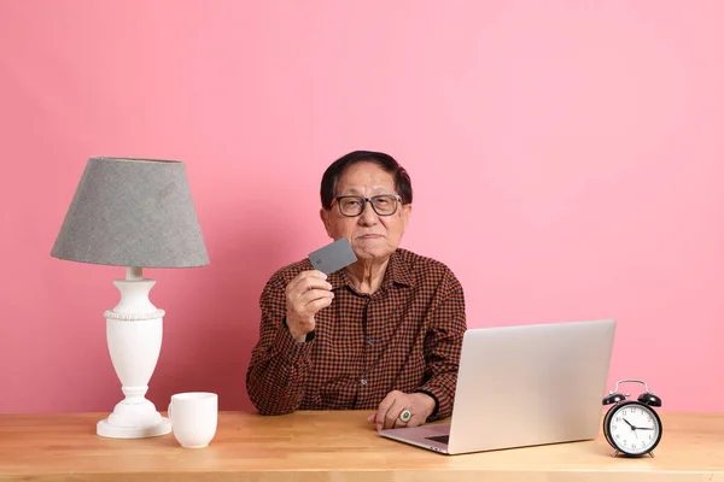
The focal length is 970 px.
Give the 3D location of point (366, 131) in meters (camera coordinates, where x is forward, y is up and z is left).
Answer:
(2.89, 0.32, -0.01)

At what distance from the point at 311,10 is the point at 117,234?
1211mm

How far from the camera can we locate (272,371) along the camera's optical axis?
2176 millimetres

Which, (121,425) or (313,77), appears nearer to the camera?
(121,425)

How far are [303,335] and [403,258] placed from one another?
1.74ft

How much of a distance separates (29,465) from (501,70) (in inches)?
71.5

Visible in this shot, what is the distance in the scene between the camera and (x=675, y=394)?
3.01 metres

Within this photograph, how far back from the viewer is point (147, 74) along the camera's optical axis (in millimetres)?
2811

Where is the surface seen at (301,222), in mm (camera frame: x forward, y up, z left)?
(2918, 56, 183)

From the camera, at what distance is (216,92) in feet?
9.29

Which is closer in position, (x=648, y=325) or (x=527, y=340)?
(x=527, y=340)

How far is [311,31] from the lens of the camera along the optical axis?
9.34ft

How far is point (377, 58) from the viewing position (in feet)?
9.44

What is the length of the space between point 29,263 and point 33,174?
26 cm

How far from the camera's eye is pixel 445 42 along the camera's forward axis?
2.89 metres

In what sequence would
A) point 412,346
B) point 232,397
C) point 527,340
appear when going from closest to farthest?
point 527,340
point 412,346
point 232,397

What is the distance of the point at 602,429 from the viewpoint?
1984mm

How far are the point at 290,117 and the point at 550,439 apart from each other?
1359mm

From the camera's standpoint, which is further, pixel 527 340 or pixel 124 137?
pixel 124 137

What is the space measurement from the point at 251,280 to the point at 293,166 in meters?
0.36

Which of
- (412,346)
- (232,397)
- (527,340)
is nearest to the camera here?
(527,340)

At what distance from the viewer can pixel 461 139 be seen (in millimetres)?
2922

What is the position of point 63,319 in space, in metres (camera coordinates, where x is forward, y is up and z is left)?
(2.85, -0.23, 0.87)
